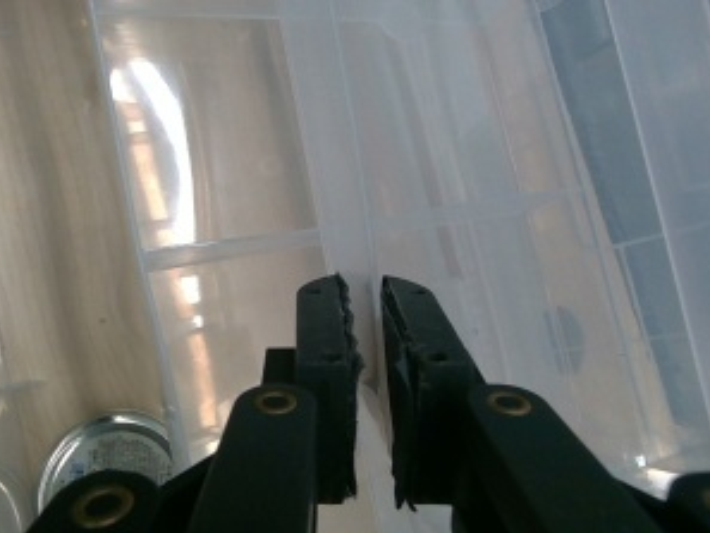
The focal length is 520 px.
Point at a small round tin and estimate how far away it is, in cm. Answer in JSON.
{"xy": [120, 443], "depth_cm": 23.3}
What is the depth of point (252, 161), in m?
0.278
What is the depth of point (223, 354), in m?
0.269
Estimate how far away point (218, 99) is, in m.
0.274
